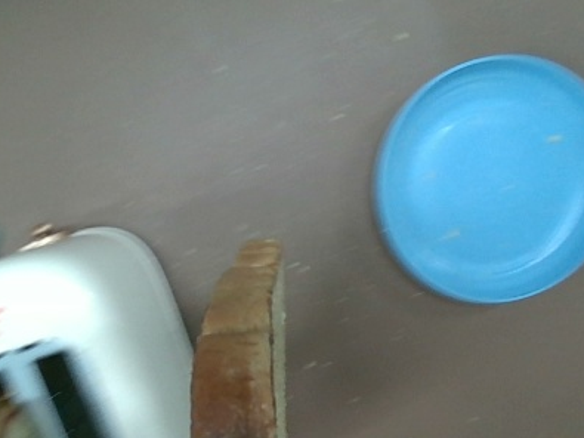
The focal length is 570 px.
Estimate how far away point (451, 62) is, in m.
0.470
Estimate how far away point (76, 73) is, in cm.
45.8
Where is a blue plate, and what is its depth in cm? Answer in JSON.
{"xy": [498, 167], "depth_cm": 47.8}
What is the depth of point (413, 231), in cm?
48.1
